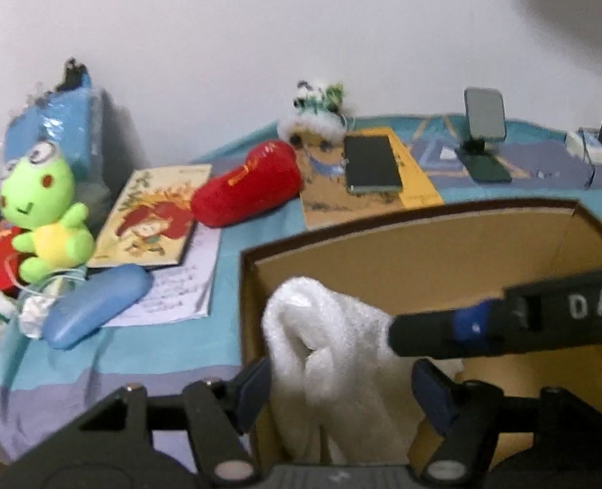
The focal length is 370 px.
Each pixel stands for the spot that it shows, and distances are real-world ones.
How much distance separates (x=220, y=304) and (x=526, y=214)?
0.31 meters

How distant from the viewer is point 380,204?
1.413 ft

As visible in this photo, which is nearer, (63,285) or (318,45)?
(63,285)

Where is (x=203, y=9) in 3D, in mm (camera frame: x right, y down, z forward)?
(-156, -357, 452)

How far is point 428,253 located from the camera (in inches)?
11.15

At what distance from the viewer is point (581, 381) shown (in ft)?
0.76

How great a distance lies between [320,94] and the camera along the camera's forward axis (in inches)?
20.67

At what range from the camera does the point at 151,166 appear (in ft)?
2.06

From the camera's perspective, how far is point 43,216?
0.38m

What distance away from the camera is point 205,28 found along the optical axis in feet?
1.55

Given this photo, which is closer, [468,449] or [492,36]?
[468,449]

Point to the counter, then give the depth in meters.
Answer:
(161, 348), 0.332 meters

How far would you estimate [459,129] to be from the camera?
579mm

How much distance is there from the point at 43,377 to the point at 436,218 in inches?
16.98

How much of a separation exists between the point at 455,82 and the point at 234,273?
47.4 cm

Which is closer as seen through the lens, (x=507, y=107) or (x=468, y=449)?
(x=468, y=449)

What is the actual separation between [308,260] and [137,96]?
47.8 centimetres

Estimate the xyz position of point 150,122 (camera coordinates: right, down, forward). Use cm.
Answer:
(-26.6, -21.5, 57.1)

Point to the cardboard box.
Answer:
[453,255]
